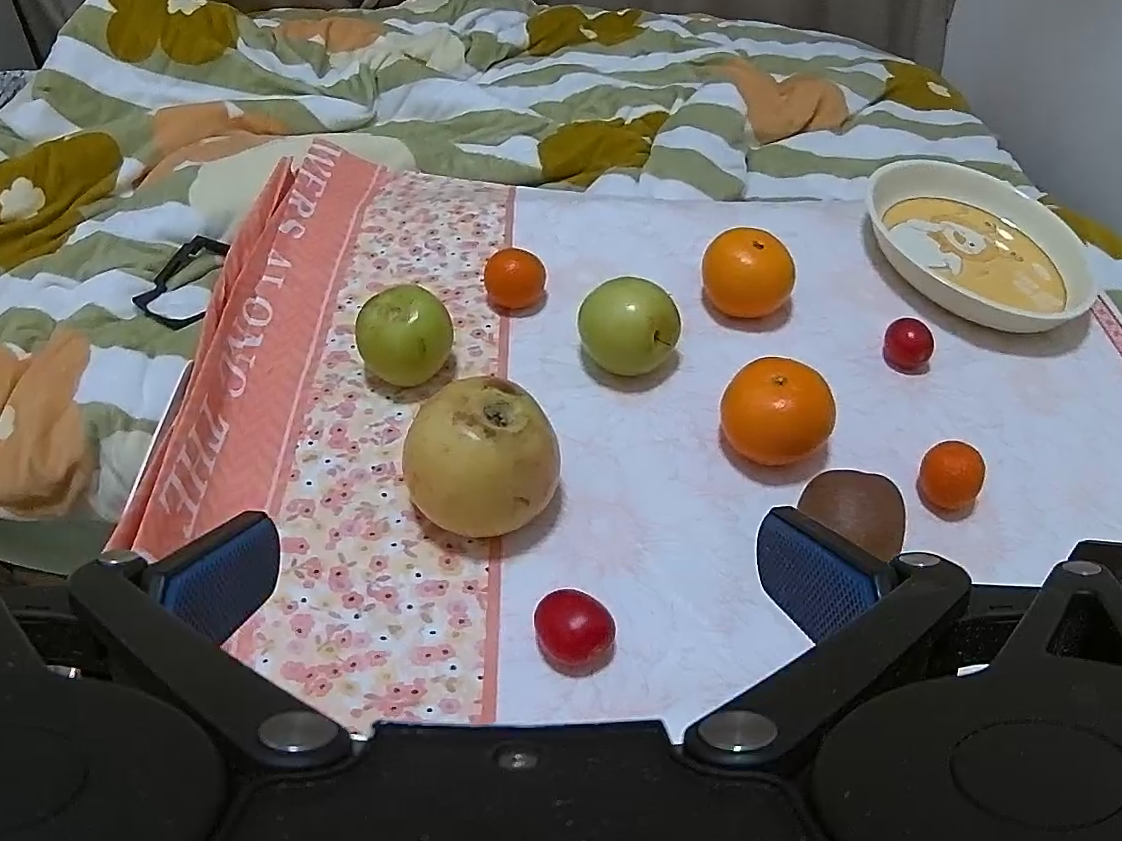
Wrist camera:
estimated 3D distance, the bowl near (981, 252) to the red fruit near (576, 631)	17 inches
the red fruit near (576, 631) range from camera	11 inches
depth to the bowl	20 inches
